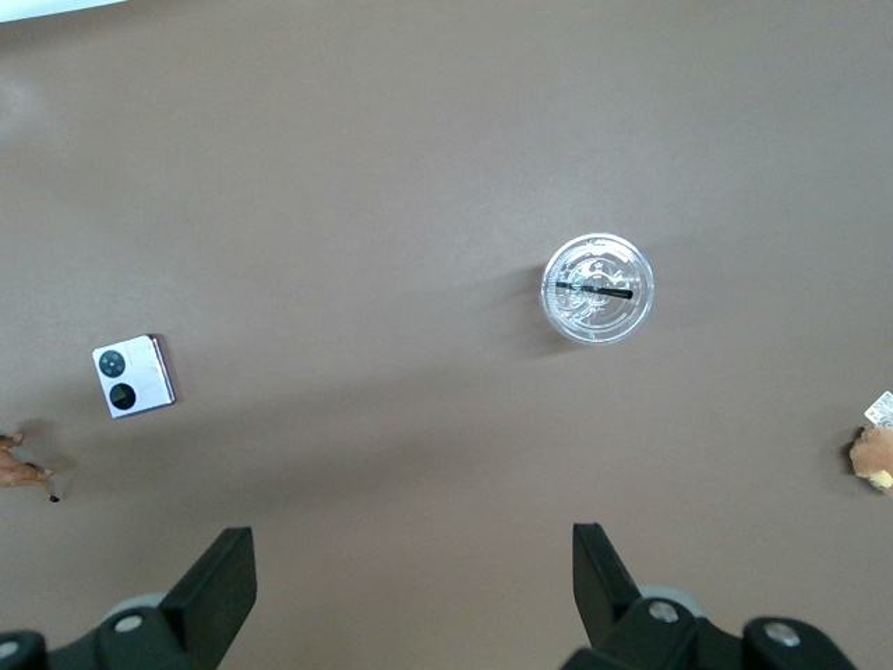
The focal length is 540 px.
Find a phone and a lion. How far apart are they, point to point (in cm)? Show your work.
Phone: at (134, 377), depth ≈ 63.6 cm
Lion: at (16, 464), depth ≈ 62.8 cm
Gap across the image ≈ 16.9 cm
Depth gap = 63.6 - 62.8 = 0.8 cm
Total distance = √(gap across the image² + depth gap²) = √(16.9² + 0.8²) = 16.9 cm
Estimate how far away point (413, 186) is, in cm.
60.6
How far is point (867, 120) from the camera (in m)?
0.575
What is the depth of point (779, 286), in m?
0.597
